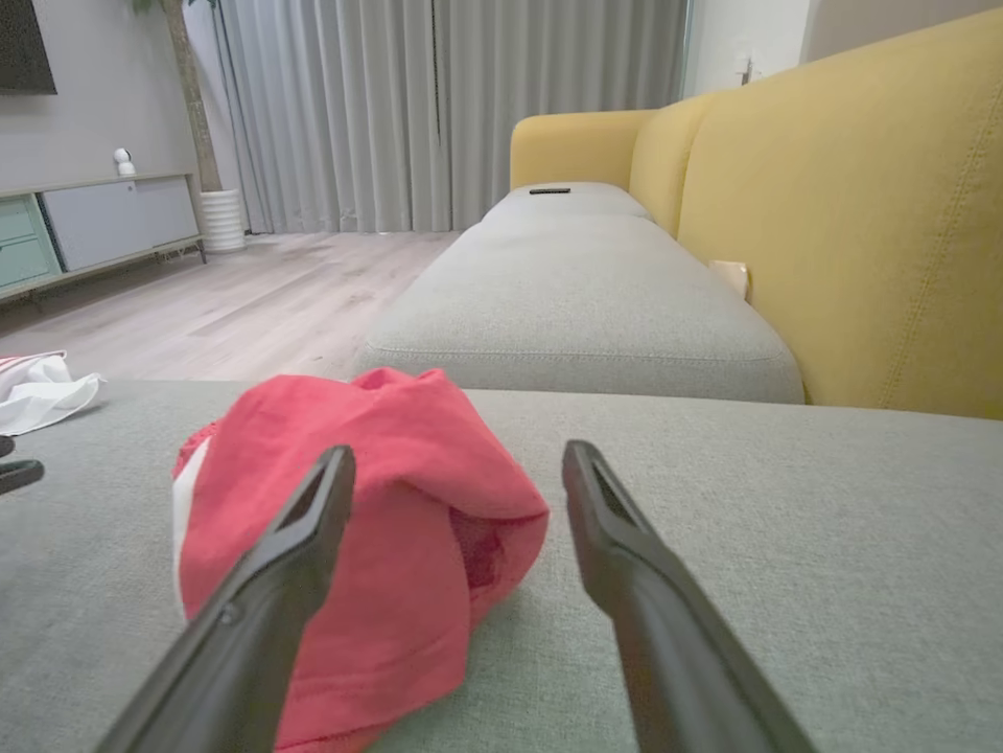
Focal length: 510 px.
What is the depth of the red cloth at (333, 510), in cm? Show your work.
Physical size ≈ 12.5 cm
Endpoints: (251, 390), (454, 688)
Size in pixels = √((454 − 251)² + (688 − 390)²) = 361 px
Distance from the camera = focal length × physical size ÷ size in pixels = 510 × 12.5 ÷ 361 = 17.7 cm
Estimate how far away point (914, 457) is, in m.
0.313
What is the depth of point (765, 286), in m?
0.777
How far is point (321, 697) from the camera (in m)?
0.161
